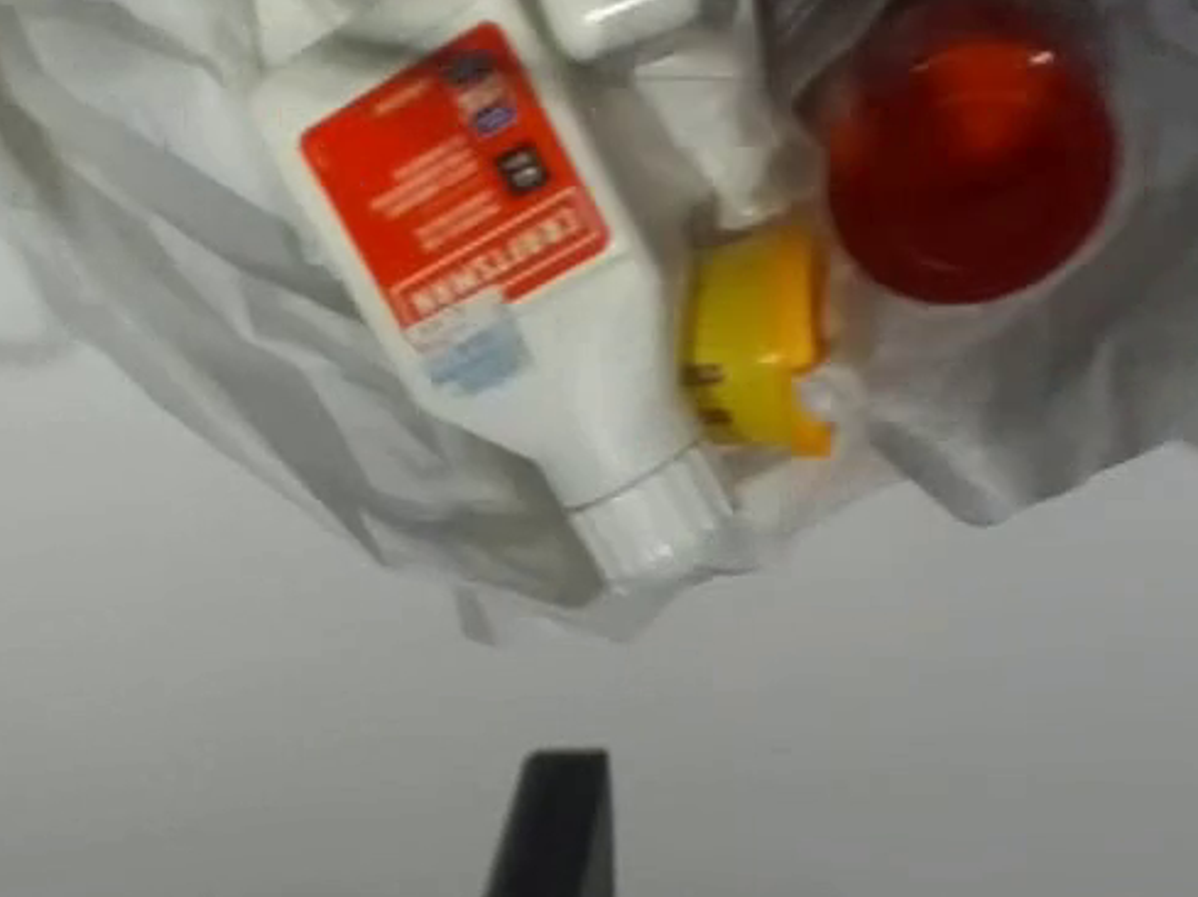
1. Could a parallel gripper set to 0.031 metres close around the small white bottle at (442, 158)? Answer yes or no.
No
2. How long is the small white bottle at (442, 158) at its longest point? Roughly is fine.
0.12 metres
3. Say the depth of the small white bottle at (442, 158). Roughly is fine.
0.32 metres
